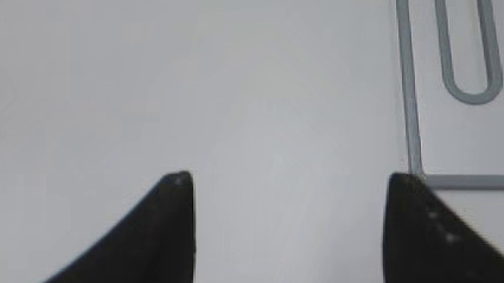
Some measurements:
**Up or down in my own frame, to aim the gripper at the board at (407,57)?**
down

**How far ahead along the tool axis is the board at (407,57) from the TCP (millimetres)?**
295 mm

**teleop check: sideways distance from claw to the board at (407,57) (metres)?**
right by 0.090 m

